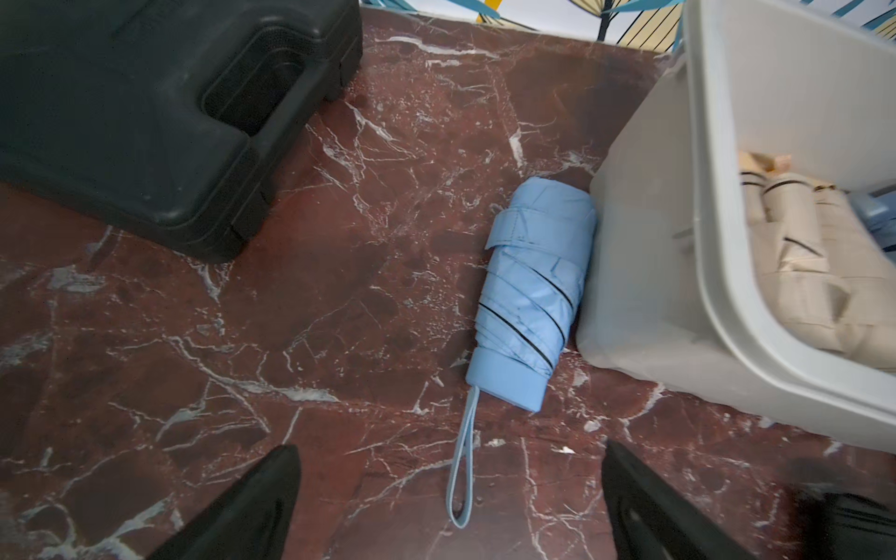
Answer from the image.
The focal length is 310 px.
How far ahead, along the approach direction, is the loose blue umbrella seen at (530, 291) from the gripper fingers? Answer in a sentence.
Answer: The fingertips would draw even with the loose blue umbrella seen at (530, 291) after a forward move of 12.7 centimetres.
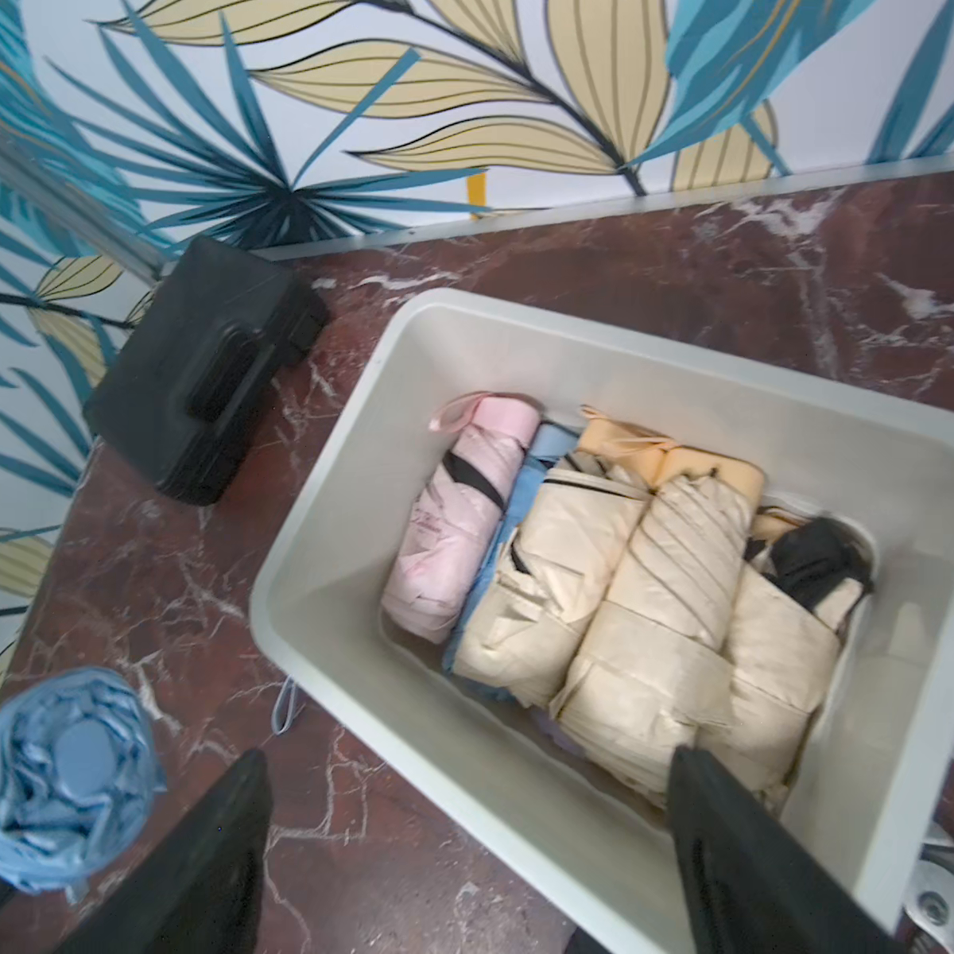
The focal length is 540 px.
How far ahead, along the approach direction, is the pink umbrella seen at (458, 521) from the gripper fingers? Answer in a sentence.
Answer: The fingertips would draw even with the pink umbrella seen at (458, 521) after a forward move of 22.8 centimetres.
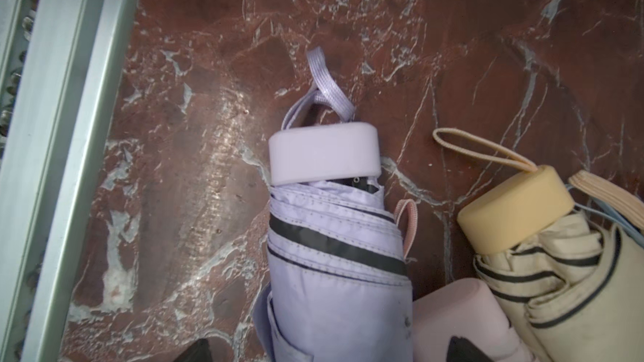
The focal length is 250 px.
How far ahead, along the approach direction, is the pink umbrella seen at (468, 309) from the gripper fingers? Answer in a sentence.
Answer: The fingertips would draw even with the pink umbrella seen at (468, 309) after a forward move of 2.2 centimetres.
